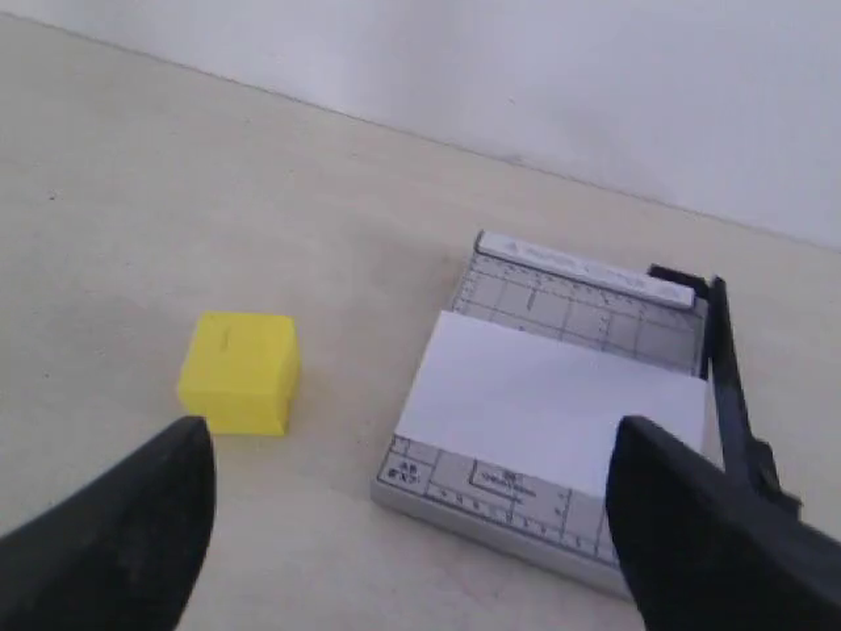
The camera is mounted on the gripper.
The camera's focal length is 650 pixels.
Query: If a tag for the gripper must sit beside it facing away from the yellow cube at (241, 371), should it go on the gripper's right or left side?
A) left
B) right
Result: B
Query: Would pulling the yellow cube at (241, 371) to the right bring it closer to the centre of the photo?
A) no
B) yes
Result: B
